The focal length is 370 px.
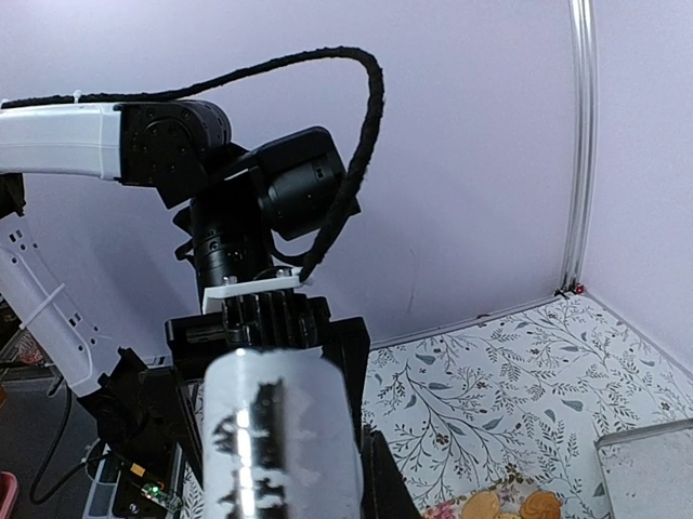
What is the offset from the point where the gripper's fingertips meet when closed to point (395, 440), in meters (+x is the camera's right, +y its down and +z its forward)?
(0.055, 0.164, 0.305)

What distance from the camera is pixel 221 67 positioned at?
426mm

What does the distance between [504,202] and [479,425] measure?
369 millimetres

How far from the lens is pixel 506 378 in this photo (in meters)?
0.461

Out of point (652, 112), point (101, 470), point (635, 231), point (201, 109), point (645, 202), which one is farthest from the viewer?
point (635, 231)

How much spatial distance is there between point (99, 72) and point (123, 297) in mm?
355

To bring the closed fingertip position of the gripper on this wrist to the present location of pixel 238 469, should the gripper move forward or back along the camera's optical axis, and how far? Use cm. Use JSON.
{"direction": "back", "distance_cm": 3.3}

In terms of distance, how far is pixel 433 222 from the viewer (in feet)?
1.890

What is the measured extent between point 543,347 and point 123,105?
1.943ft

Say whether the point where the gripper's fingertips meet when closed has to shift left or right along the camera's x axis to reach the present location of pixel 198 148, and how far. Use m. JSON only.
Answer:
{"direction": "left", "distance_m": 0.093}

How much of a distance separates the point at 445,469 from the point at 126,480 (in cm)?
37.6

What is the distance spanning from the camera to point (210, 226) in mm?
231

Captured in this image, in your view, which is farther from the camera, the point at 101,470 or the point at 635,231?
the point at 635,231

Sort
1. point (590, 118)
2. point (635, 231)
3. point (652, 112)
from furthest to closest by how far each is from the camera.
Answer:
point (590, 118), point (635, 231), point (652, 112)

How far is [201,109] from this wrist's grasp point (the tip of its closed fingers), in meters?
0.218

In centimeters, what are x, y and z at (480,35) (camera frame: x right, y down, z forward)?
(20.1, -33.9, 46.6)

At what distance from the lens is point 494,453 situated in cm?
35.7

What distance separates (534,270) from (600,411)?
339 millimetres

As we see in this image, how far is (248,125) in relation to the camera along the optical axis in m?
0.466

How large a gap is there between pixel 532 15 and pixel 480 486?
673 mm

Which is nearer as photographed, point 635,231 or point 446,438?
point 446,438

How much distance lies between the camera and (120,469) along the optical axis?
353 millimetres

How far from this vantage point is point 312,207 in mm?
239

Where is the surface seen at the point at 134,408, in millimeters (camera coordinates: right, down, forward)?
(-226, 160, 325)

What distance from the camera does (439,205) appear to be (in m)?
0.568

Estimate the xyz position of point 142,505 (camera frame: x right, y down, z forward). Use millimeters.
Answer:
(-233, 280, 307)
